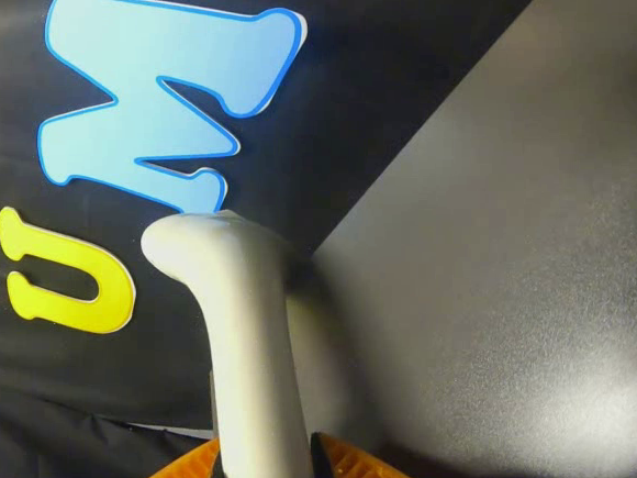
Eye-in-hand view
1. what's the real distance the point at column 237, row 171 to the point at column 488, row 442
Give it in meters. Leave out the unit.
0.425
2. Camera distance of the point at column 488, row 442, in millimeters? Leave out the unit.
100
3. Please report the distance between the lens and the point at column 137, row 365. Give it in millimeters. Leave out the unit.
677
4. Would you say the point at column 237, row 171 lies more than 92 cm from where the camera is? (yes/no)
No
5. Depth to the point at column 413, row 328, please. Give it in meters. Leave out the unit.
0.161
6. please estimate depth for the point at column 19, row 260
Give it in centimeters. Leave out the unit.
49.6
